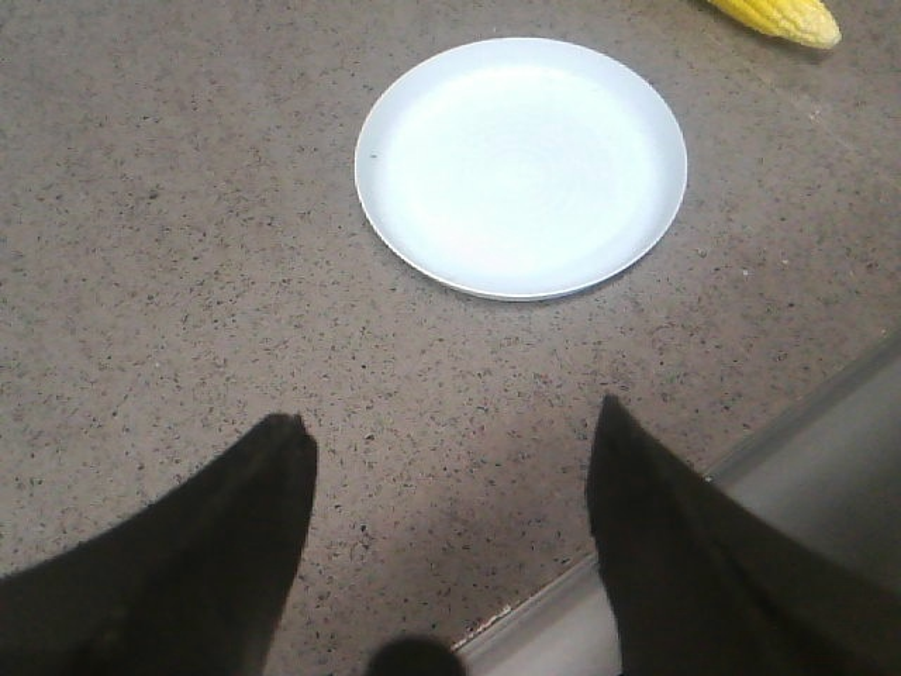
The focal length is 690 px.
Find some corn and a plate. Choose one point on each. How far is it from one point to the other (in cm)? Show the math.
Corn: at (805, 21), depth ≈ 41.5 cm
Plate: at (521, 162), depth ≈ 40.0 cm
Gap in the image plane ≈ 19.2 cm
Depth gap = 41.5 − 40.0 = 1.5 cm
Straight-line distance = √(gap in the image plane² + depth gap²) = √(19.2² + 1.5²) = 19.3 cm
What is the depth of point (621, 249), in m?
0.364
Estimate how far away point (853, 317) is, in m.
0.350
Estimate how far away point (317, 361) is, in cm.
35.1
